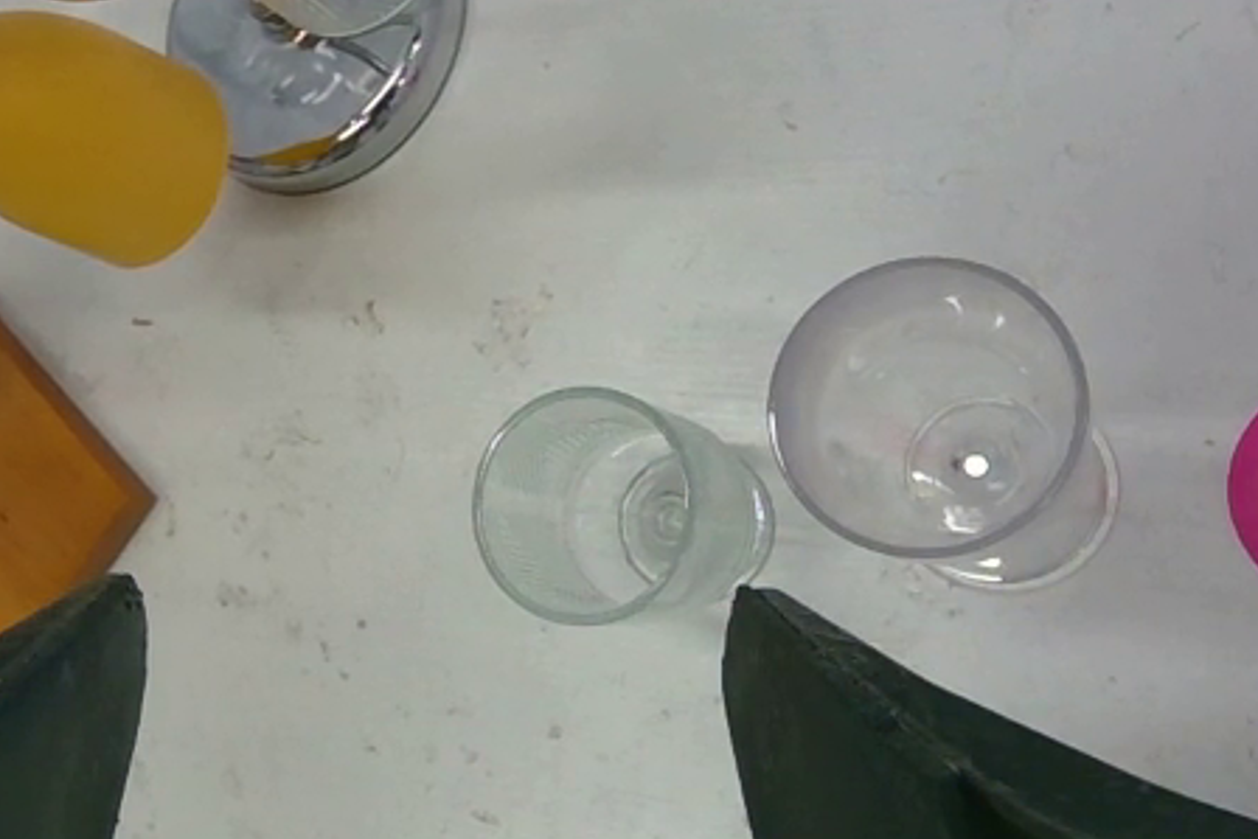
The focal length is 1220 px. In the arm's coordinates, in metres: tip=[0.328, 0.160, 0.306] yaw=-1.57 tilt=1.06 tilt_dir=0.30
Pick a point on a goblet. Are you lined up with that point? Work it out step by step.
Goblet: pixel (939, 444)
Spot straight below the gripper: (858, 592)
Offset right in the image ≈ 0.050 m
Offset up in the image ≈ 0.026 m
Image right, in the arm's axes = (cos(yaw), sin(yaw)) = (cos(-1.57), sin(-1.57)) = (0.001, -1.000)
Image up, in the arm's axes = (-sin(yaw), cos(yaw)) = (1.000, 0.001)
Move = offset right · image right + offset up · image up = 0.050 · (0.001, -1.000) + 0.026 · (1.000, 0.001) = (0.026, -0.050) m
Goal = tip + move = (0.328, 0.160) + (0.026, -0.050) = (0.354, 0.110) m
Length of the move = √(0.026² + (-0.050)²) = 0.056 m
Lined up (within 0.02 m)? 0.056 ≥ 0.02, so no
